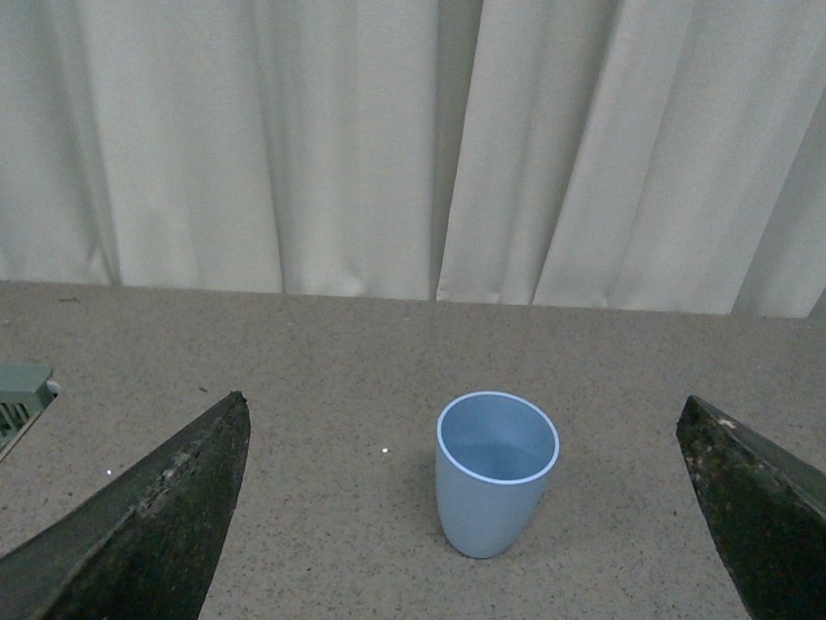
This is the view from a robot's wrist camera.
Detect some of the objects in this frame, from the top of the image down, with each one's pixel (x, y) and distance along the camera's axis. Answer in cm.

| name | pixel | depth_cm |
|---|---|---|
| white curtain | [609, 154] | 55.0 |
| light blue cup | [497, 452] | 38.9 |

